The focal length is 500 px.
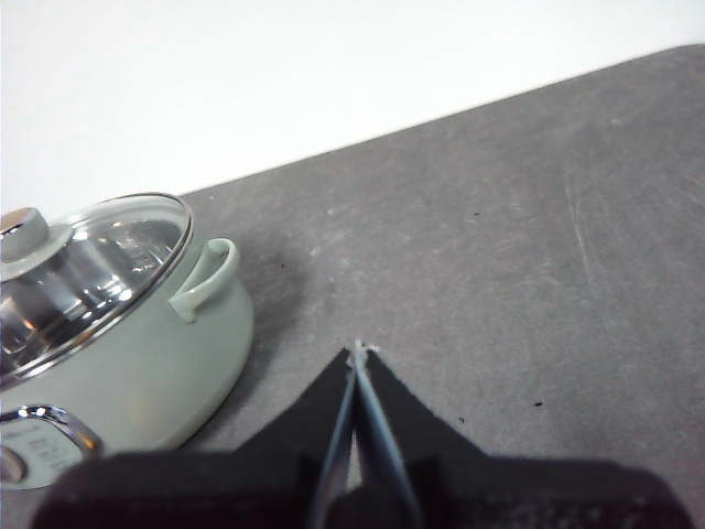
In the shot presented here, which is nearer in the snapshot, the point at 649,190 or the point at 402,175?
the point at 649,190

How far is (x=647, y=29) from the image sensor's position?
67.0 cm

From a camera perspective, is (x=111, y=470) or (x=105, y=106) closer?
(x=111, y=470)

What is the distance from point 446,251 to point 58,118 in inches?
25.26

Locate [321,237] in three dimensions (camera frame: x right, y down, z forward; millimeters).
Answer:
(-48, -30, 591)

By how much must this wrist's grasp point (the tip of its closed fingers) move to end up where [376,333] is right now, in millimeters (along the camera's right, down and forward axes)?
(13, 37, 305)

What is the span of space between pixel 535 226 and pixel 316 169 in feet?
1.219

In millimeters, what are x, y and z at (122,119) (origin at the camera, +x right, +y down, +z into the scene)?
(-363, -218, 760)

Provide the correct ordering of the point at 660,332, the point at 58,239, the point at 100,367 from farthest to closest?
1. the point at 58,239
2. the point at 660,332
3. the point at 100,367

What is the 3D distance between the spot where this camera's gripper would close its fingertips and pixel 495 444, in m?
0.231

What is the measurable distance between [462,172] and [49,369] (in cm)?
46.8

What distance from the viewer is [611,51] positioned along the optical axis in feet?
2.258

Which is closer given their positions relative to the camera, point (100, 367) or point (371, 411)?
point (371, 411)

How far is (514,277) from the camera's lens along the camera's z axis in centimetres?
43.7

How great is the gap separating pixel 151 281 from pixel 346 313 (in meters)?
0.184

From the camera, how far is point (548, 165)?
1.829ft

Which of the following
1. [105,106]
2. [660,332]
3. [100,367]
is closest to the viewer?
[100,367]

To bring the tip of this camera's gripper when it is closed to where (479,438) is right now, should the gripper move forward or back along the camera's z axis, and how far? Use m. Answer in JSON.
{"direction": "forward", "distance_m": 0.199}

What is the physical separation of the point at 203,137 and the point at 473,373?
1.936 feet

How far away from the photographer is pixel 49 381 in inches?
12.36

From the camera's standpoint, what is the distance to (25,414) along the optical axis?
0.313 metres

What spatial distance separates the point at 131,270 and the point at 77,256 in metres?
0.049

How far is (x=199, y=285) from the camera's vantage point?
357mm

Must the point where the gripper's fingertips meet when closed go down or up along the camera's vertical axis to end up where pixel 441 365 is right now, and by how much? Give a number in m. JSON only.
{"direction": "down", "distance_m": 0.054}

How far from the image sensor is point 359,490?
0.109 metres

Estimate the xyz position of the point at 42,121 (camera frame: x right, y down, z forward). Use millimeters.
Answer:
(-489, -217, 764)

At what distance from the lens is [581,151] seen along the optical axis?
1.831 feet
